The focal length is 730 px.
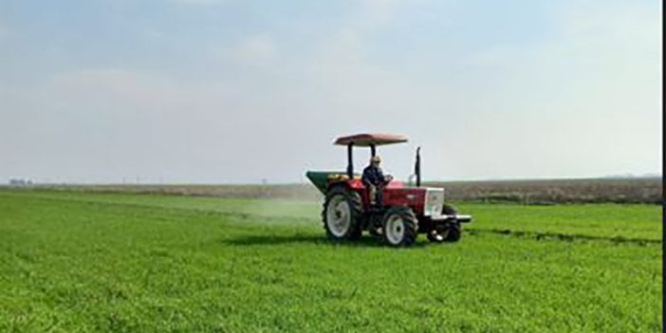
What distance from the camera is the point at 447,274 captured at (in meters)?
10.6

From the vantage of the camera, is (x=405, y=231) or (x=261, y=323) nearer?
(x=261, y=323)

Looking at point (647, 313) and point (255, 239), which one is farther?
point (255, 239)

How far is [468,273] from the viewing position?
420 inches

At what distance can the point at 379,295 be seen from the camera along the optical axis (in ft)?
29.0

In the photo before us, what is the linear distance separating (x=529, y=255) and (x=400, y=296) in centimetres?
505

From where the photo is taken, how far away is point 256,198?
53906 millimetres

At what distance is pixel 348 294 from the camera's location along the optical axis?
29.3 feet

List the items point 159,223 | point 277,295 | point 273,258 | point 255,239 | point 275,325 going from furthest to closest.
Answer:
point 159,223 → point 255,239 → point 273,258 → point 277,295 → point 275,325

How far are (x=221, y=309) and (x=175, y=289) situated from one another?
1.66 metres

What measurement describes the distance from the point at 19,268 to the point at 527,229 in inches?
507

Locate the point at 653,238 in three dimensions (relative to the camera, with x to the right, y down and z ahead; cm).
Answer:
(706, 159, 1608)

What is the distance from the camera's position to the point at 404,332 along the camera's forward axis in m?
6.90

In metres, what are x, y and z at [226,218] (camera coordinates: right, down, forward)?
(-3.80, 1.86, 25.97)

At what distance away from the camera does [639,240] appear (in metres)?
15.8

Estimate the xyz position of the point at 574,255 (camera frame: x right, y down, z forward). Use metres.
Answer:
(4.30, 1.59, 12.98)

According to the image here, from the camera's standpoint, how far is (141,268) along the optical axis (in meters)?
11.8

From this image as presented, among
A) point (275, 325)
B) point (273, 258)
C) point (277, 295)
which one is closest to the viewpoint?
point (275, 325)

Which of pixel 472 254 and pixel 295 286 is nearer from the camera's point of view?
pixel 295 286

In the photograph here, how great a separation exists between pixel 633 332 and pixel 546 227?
44.6ft

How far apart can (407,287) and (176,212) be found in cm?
2269

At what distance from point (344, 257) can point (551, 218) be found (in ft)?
43.8

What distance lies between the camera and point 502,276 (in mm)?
10367
